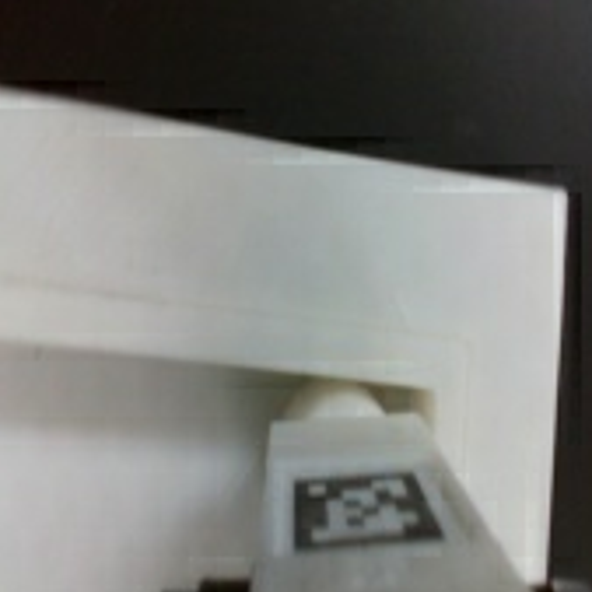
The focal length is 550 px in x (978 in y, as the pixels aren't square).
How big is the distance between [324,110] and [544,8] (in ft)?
0.20

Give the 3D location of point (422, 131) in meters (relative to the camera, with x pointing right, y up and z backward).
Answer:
(0.033, 0.024, -0.144)

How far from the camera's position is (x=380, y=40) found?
142 millimetres

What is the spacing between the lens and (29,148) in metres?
0.11

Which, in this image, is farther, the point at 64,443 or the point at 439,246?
the point at 64,443

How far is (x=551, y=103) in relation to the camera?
14.5cm

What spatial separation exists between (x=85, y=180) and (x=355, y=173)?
0.05 metres

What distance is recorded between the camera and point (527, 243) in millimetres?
116

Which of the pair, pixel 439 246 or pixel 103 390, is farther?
pixel 103 390

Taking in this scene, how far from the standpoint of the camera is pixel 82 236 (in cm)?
11.2

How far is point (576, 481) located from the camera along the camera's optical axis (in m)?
0.15

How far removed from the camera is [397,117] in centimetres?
14.3

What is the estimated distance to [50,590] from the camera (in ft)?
0.47

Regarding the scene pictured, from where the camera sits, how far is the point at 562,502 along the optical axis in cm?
14.9

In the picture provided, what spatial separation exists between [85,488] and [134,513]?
12 millimetres

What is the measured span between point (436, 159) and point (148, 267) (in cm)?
7.5

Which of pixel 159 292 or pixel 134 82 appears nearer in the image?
pixel 159 292

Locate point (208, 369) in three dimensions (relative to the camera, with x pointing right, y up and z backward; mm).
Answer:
(-22, -11, -143)

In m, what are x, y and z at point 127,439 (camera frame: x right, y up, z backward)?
(-0.042, -0.020, -0.143)

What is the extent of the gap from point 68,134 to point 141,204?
15 mm

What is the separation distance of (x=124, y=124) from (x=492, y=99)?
92 millimetres
